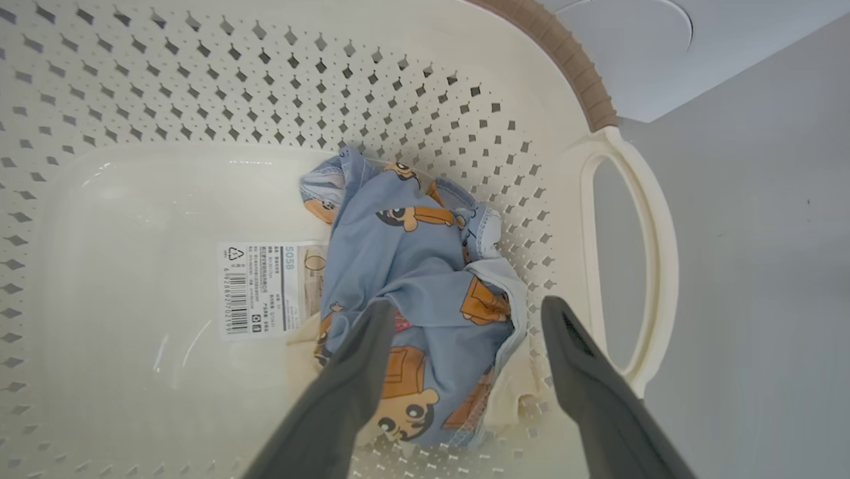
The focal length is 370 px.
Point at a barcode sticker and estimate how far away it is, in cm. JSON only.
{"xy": [259, 286], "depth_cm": 21.6}
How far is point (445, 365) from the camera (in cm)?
16.6
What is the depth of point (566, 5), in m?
0.191
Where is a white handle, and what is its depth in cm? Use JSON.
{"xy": [653, 245], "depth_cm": 13.8}
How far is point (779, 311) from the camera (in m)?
0.407
